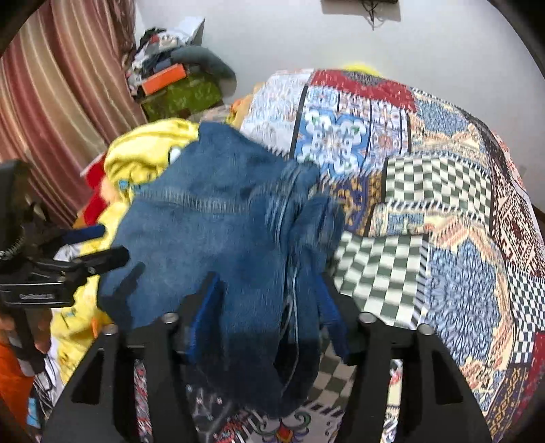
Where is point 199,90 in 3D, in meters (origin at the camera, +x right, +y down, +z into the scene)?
(-0.422, -0.856, 1.073)

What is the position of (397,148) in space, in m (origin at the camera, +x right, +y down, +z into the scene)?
(0.199, -0.118, 0.259)

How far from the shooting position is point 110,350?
0.163ft

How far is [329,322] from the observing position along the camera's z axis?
83 mm

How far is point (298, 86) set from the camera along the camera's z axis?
340 mm

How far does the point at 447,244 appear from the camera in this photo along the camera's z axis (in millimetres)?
139

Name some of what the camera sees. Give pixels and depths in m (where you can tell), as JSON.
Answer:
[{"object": "quilt", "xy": [443, 204], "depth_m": 0.167}, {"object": "denim", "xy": [211, 232]}, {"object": "green box", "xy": [180, 95], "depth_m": 1.007}, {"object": "striped curtain", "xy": [61, 102]}]

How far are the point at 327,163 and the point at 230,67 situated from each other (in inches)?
53.84

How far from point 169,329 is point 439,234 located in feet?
0.71

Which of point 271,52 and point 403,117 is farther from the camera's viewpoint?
point 271,52

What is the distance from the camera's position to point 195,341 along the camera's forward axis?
0.07 meters

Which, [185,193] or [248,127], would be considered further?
[248,127]

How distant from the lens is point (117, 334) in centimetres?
5.8

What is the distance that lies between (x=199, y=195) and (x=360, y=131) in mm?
305

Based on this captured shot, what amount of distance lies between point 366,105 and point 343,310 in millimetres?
386

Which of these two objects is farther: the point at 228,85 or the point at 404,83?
the point at 228,85

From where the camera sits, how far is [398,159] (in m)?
0.24

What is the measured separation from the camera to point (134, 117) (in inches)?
43.42
